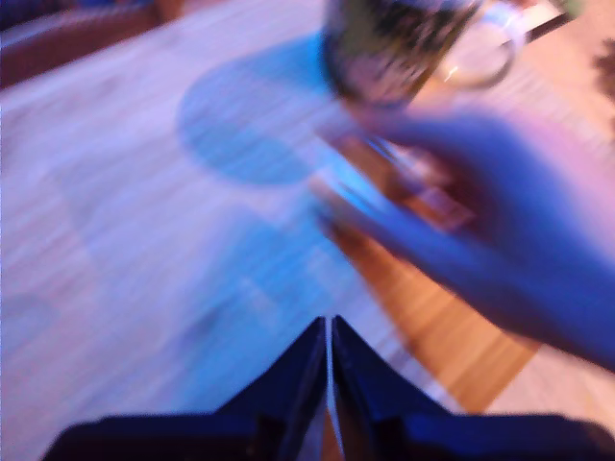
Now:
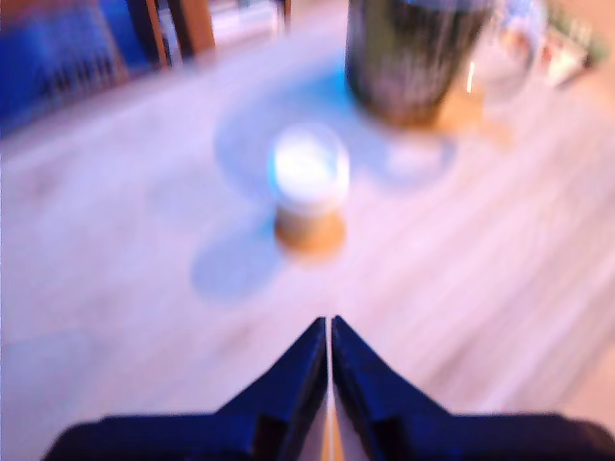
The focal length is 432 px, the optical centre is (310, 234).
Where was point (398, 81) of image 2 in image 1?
[376, 67]
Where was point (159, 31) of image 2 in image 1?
out of view
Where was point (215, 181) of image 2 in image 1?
[183, 155]
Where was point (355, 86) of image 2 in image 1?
[331, 63]
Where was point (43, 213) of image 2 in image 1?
out of view
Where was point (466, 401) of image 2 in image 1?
hidden
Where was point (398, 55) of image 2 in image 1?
[379, 43]
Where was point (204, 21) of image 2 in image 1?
out of view
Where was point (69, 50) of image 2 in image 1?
out of view
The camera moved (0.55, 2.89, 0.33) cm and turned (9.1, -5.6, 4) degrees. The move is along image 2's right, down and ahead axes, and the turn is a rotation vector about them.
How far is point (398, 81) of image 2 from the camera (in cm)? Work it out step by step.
In image 1: (376, 67)
Lens distortion: small
With the camera's turn undone = (376, 67) rotated by (-9.1, 5.6, -4) degrees = (407, 134)
Shift in y = 134 - 81 = 53 px
Pixels from centre = 134 - 234 = -100 px
Depth = (focal length · move down - pixels from centre · move ahead) / shift = (432 · 2.89 - (-100) · 0.33) / 53 = (1248.48 - (-33)) / 53 = 1281.48 / 53 = 24.2 cm
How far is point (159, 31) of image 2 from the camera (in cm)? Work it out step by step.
In image 1: out of view, so can't triangulate
Depth by eye ≈ 111.8 cm
